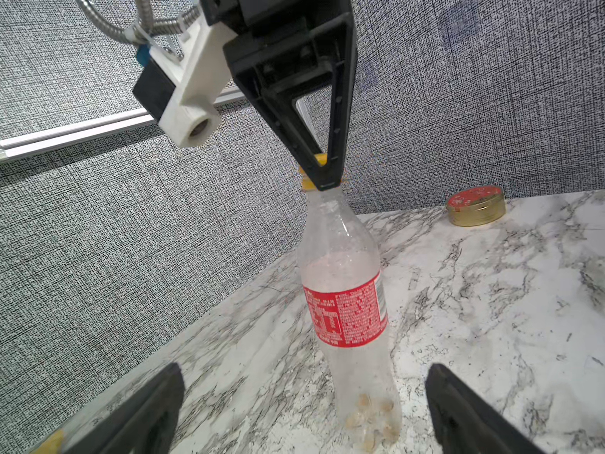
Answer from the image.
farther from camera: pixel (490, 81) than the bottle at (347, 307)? yep
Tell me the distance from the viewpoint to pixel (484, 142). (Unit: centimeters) 55.8 centimeters
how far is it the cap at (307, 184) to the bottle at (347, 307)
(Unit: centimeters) 8.3 centimeters
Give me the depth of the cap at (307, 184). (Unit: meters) 0.173 meters
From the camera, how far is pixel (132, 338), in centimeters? 60.0 centimeters
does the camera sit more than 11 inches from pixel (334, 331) nope
